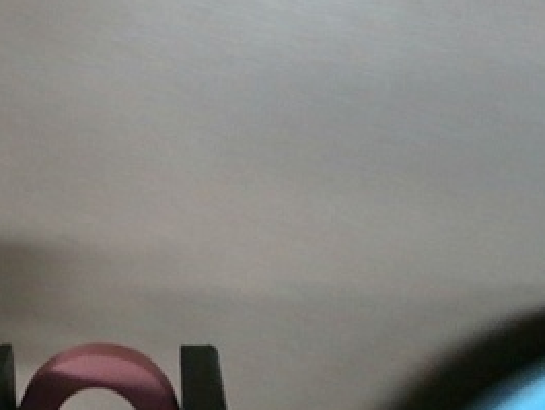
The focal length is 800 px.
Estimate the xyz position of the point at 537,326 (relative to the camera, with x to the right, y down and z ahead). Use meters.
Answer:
(0.079, 0.035, 0.262)

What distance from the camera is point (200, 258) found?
221 millimetres

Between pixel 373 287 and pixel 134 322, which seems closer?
pixel 134 322

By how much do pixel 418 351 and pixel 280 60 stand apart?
98 mm

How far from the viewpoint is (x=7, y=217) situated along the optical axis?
0.201 meters

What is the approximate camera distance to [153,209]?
0.699ft

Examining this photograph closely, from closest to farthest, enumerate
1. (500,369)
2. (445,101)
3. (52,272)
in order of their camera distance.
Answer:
(52,272), (445,101), (500,369)

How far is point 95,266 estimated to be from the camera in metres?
0.212

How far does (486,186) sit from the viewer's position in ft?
0.798

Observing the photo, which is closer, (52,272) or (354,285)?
(52,272)

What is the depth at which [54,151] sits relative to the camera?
0.200m

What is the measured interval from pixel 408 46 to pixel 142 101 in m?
0.075

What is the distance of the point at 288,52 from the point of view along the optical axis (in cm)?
21.3

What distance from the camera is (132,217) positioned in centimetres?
21.2

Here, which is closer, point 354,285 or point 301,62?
point 301,62

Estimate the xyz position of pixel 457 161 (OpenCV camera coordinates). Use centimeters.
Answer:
(5.2, -1.3, 23.8)

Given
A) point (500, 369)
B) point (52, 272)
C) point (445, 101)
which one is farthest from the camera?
point (500, 369)

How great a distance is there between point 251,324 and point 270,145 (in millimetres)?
51

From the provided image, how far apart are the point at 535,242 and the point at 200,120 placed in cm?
11.0

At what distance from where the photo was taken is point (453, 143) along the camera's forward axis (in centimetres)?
23.6

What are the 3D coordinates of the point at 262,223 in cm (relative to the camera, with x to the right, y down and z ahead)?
(-0.3, 0.5, 22.4)

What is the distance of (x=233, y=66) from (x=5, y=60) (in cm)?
5.9

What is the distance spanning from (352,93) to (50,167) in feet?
0.277
